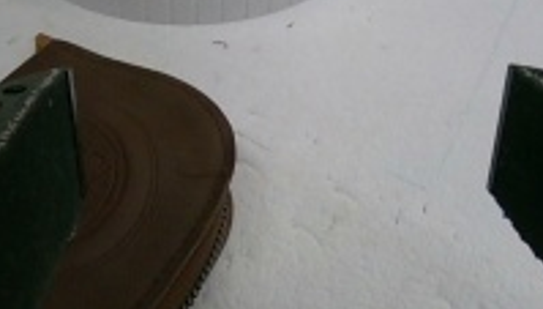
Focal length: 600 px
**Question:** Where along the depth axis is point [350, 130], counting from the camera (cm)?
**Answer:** about 20.5 cm

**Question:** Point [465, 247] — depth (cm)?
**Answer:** about 18.0 cm

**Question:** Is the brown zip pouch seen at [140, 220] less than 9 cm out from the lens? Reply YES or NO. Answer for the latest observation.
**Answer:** NO

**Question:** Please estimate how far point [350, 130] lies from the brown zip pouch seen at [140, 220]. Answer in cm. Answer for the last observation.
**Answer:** about 8.7 cm

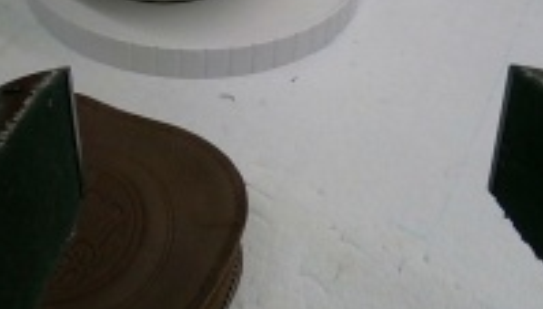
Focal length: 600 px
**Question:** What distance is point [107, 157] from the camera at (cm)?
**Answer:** about 17.7 cm

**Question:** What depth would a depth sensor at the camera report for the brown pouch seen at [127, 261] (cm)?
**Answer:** about 15.4 cm

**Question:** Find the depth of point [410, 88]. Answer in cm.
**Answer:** about 25.2 cm

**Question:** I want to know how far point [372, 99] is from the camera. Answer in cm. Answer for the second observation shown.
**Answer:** about 24.5 cm

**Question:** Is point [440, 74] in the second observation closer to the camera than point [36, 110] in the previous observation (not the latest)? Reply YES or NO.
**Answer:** NO

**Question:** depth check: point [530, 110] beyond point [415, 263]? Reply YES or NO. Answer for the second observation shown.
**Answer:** NO

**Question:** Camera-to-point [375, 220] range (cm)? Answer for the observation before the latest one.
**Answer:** about 18.3 cm

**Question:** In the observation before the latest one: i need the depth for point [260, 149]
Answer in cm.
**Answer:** about 19.6 cm

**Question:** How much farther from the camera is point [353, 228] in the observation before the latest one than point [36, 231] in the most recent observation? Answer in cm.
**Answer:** 9.2 cm

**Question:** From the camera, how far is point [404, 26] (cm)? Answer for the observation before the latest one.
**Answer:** about 24.1 cm

